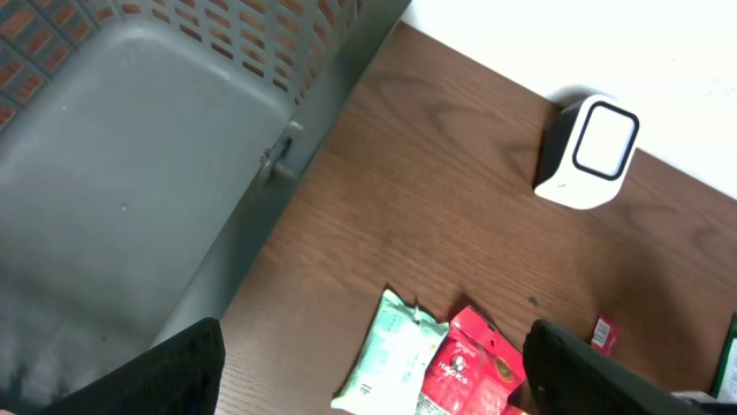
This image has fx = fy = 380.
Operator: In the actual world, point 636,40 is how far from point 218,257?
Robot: The 3D distance between point 636,40 and point 218,257 comes to 47.8 cm.
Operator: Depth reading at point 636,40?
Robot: Point 636,40 has a depth from the camera of 40.3 cm.
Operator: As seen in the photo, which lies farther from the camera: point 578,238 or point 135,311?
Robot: Of the pair point 578,238 and point 135,311, the one farther out is point 578,238.
